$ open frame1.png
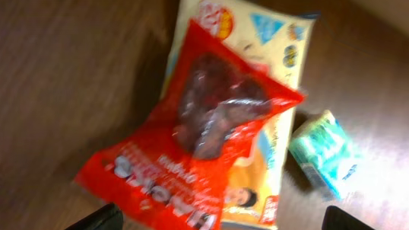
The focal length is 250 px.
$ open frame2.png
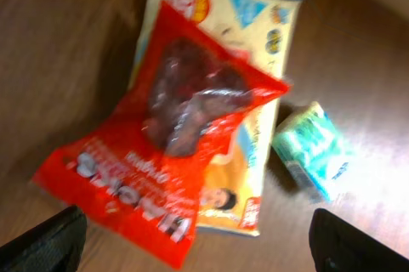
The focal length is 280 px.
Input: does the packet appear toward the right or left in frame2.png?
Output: right
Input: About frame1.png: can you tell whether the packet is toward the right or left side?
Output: right
